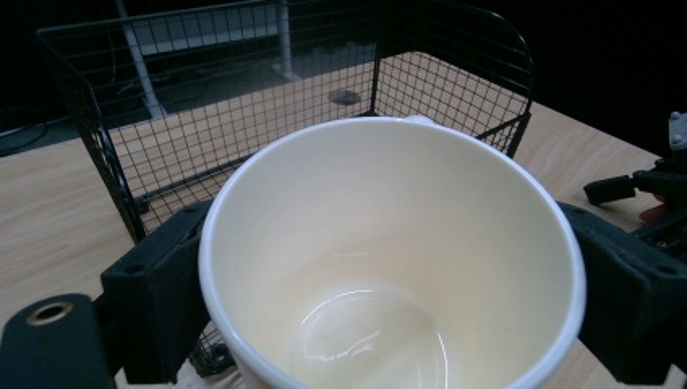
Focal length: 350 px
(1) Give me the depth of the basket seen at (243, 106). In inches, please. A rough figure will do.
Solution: Around 20in.
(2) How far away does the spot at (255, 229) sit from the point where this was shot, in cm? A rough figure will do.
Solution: Approximately 9cm.
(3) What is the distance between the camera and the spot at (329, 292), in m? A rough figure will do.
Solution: 0.13m, roughly.
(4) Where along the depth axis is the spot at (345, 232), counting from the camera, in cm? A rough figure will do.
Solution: The camera is 12cm from the spot at (345, 232).
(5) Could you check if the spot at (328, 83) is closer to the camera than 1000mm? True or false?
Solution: true
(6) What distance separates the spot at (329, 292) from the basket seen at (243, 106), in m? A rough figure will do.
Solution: About 0.43m, straight-line.
